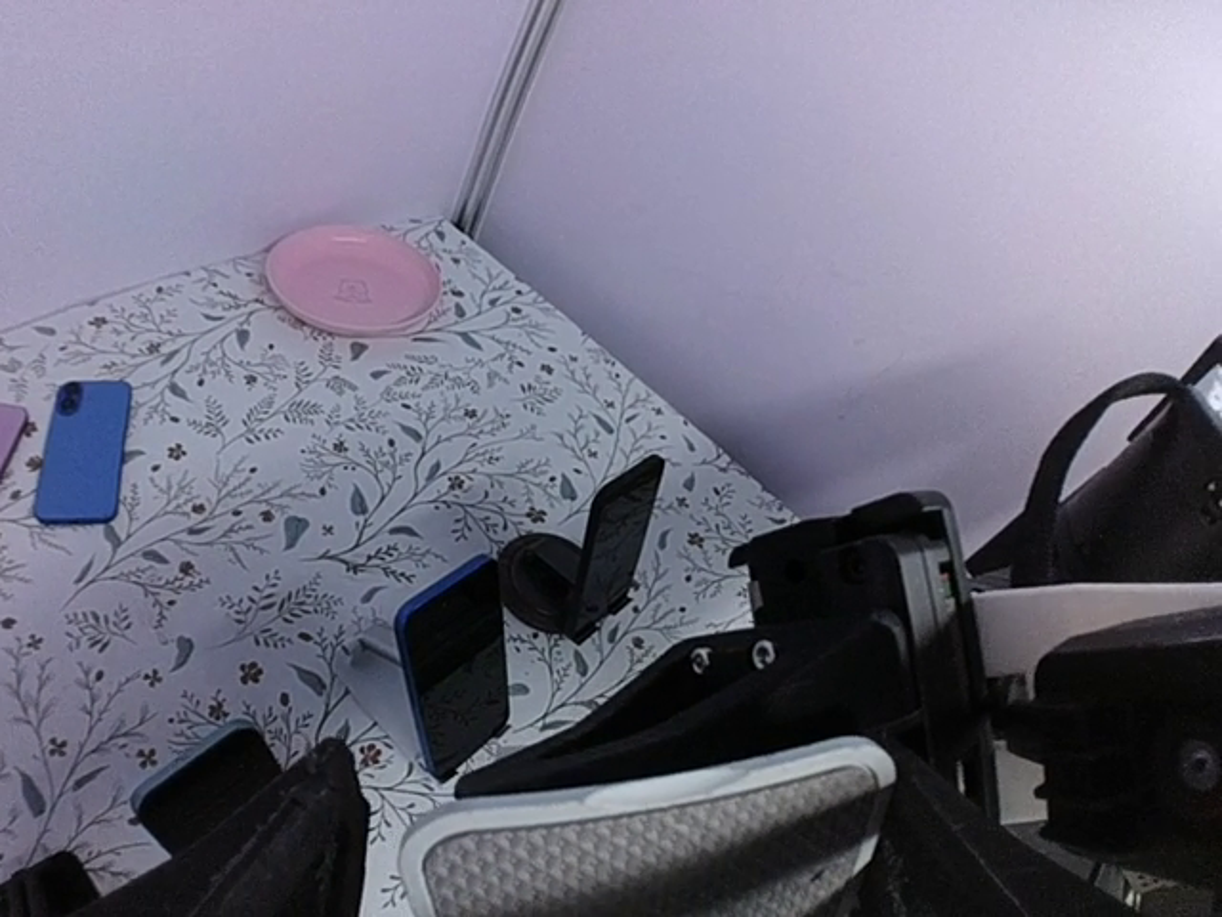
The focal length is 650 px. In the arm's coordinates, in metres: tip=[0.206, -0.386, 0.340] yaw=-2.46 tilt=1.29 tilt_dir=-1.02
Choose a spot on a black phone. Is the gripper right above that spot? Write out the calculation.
Black phone: pixel (617, 526)
Going straight down, the gripper lands at: (587, 791)
Error right in the picture ≈ 0.103 m
Error up in the picture ≈ 0.247 m
Picture right, in the arm's axes = (cos(yaw), sin(yaw)) = (cos(-2.46), sin(-2.46)) = (-0.777, -0.630)
Picture up, in the arm's axes = (-sin(yaw), cos(yaw)) = (0.630, -0.777)
Move = error right × picture right + error up × picture up = 0.103 × (-0.777, -0.630) + 0.247 × (0.630, -0.777) = (0.076, -0.257) m
Target = tip + move = (0.206, -0.386) + (0.076, -0.257) = (0.282, -0.643) m
Length of the move = √(0.076² + (-0.257)²) = 0.268 m
Lined up (within 0.02 m)? 0.268 ≥ 0.02, so no
